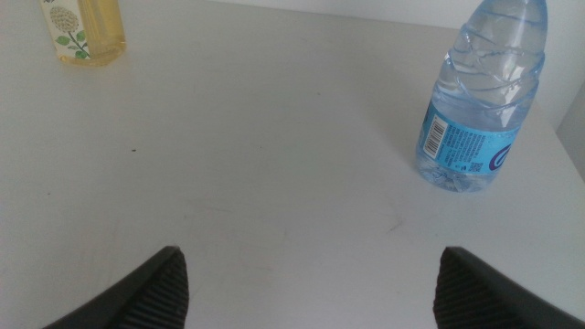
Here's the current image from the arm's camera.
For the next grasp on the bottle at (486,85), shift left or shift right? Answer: right
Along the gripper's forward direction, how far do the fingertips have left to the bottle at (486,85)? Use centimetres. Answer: 16.4
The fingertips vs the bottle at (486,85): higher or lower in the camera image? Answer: lower
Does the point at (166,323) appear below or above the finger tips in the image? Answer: below
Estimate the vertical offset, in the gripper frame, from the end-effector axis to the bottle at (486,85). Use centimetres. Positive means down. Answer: -2.6
